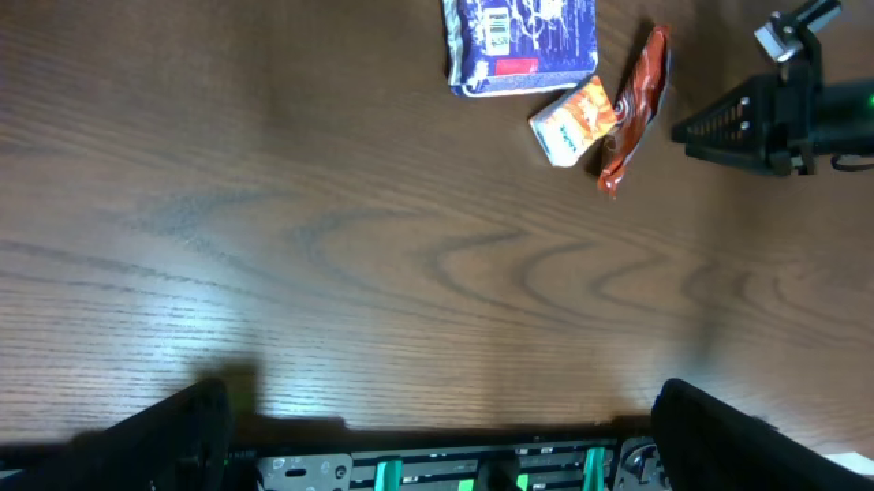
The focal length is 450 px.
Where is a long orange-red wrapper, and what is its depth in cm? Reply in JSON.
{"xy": [638, 102], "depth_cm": 44.1}
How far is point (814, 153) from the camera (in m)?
0.356
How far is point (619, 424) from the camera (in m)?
0.524
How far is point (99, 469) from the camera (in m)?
0.061
